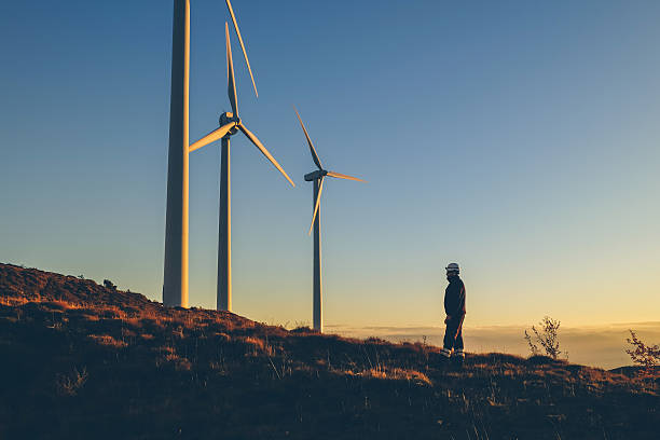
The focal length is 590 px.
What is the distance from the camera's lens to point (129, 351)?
56.0 ft

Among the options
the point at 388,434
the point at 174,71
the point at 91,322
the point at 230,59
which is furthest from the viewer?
the point at 230,59

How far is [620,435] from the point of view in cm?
1339

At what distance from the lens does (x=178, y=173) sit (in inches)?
1157

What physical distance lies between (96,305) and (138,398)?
1619 centimetres

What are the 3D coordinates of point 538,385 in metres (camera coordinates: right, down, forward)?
(6.19, 4.91, 17.61)

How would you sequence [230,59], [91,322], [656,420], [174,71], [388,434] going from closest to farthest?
[388,434] < [656,420] < [91,322] < [174,71] < [230,59]

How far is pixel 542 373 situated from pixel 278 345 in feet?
28.9

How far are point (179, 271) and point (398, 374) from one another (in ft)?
50.3

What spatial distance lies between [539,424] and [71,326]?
558 inches

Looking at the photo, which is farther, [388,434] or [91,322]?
[91,322]

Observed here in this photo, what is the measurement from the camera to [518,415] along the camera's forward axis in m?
14.2

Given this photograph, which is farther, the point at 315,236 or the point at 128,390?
the point at 315,236

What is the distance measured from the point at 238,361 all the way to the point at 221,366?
901 mm

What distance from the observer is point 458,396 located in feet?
50.4

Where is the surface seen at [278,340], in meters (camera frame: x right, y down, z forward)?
(-1.84, 4.32, 21.33)

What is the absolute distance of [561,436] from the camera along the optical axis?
1302cm

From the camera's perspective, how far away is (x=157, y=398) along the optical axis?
13797mm

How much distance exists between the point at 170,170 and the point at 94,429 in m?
18.9

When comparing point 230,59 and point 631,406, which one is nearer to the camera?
point 631,406

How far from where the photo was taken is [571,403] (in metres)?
15.8

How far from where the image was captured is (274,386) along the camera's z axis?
14852 millimetres

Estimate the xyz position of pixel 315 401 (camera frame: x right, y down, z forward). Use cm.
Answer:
(-35, 435, 1421)
